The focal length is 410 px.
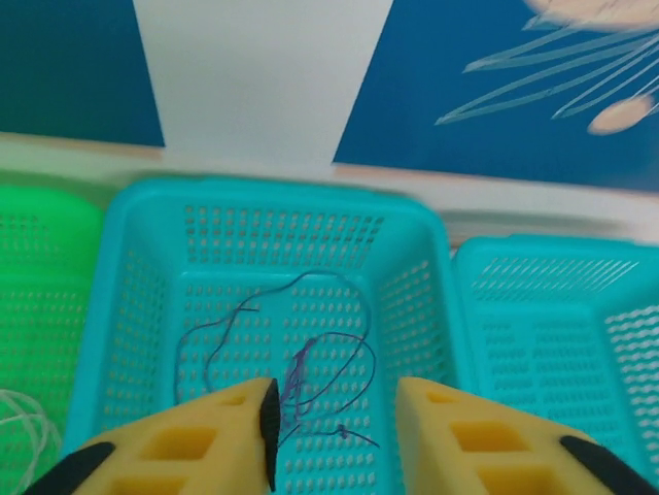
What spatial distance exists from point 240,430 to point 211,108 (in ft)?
0.760

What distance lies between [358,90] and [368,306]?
0.220 meters

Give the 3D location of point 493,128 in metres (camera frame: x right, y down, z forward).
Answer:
(0.117, -0.085, 0.288)

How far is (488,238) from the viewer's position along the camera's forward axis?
1.144 feet

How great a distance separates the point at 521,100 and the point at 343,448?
1.002 feet

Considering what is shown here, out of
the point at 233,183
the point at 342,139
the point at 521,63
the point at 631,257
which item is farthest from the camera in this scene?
the point at 631,257

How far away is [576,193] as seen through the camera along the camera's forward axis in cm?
37.6

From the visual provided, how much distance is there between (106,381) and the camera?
24.8 cm

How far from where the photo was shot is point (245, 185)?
315 millimetres

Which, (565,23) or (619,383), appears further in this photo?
(619,383)

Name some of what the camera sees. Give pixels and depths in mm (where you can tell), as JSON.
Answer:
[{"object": "black wire", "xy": [300, 366]}, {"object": "green basket", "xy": [41, 237], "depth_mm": 313}, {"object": "whitish wire", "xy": [28, 418]}]

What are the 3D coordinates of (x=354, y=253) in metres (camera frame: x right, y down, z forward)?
(0.023, 0.006, 0.387)

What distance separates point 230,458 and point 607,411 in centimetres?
48.8

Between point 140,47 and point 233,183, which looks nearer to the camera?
point 140,47

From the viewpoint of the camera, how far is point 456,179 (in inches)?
13.63

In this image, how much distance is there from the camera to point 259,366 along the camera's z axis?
0.361 meters

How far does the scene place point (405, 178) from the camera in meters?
0.343

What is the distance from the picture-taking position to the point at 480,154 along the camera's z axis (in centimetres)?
31.4
